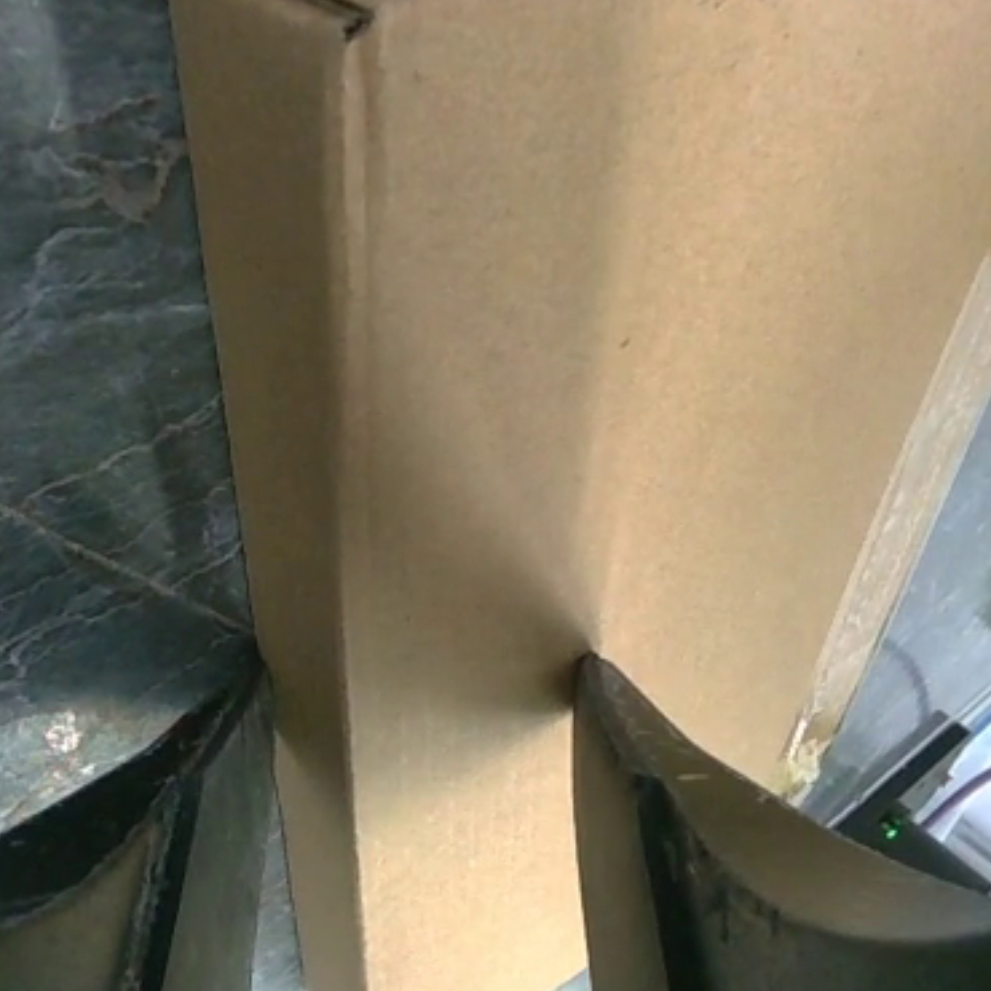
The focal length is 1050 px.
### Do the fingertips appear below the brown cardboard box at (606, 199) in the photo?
yes

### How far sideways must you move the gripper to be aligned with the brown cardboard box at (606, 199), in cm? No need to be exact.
2 cm to the right

